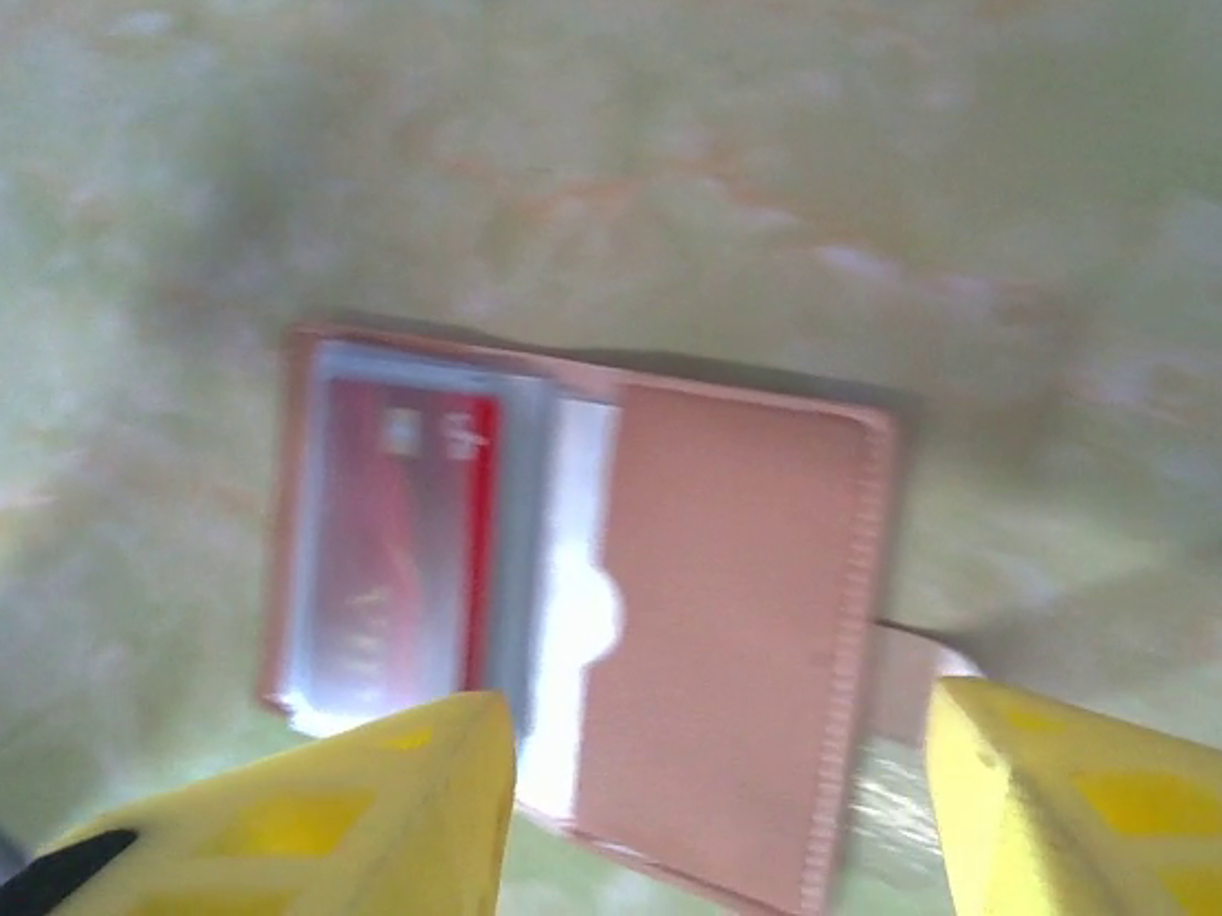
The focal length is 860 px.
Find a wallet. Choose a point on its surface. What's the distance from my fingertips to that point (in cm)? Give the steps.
Where the fingertips would meet: at (718, 724), depth: about 9.3 cm
Wallet: at (692, 696), depth: about 17.9 cm
Forward = object depth - fingertip depth = 17.9 - 9.3 = 8.6 cm
Right of the fingertips: about -0.4 cm
Down from the fingertips: about 2.8 cm
Total distance = sqrt(forward^2 + right^2 + down^2) = sqrt(8.6^2 + (-0.4)^2 + 2.8^2) = 9.1 cm
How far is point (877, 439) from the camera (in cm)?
16.6
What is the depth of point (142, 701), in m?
0.258
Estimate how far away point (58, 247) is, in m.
0.273
